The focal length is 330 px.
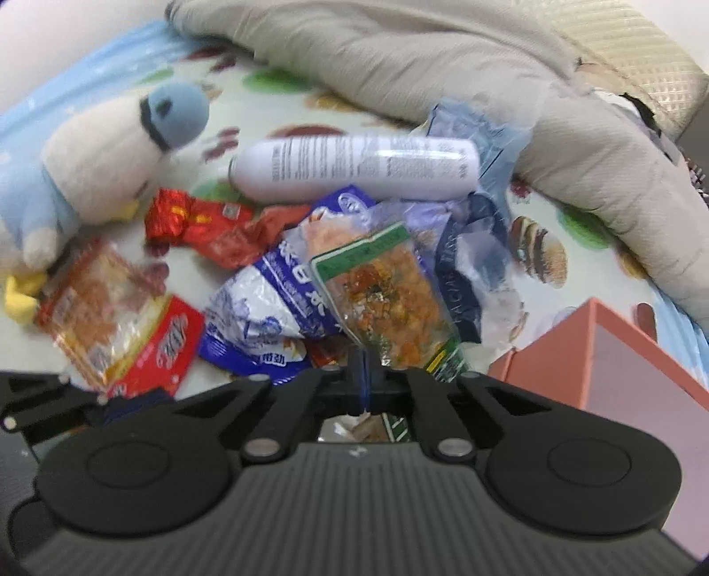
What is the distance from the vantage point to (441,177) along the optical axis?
0.27 m

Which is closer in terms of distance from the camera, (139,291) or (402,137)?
(139,291)

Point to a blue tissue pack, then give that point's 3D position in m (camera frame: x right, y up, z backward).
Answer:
[465,248], at (0.087, 0.022, -0.257)

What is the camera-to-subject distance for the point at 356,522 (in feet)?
0.13

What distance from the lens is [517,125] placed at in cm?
31.6

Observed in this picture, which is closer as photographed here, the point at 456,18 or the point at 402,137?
the point at 402,137

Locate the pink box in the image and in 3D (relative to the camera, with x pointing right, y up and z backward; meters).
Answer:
[590,355], at (0.123, -0.042, -0.140)

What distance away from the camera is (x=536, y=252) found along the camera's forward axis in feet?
1.13

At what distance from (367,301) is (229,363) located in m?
0.10

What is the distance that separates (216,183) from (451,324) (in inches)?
10.32

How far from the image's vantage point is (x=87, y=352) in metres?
0.19

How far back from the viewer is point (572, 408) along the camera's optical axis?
6.1 centimetres

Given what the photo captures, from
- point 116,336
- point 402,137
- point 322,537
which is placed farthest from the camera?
point 402,137

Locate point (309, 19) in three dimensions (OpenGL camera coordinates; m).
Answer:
(-0.071, 0.370, -0.366)

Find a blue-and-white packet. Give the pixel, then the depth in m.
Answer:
(266, 306), 0.205 m

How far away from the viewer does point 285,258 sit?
0.711 ft

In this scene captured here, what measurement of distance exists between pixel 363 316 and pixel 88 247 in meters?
0.27

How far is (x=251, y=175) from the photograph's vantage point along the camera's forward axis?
0.27 meters

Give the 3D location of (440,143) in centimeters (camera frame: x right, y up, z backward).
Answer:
(7.4, 11.9, -27.4)

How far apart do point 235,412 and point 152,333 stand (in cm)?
18.4
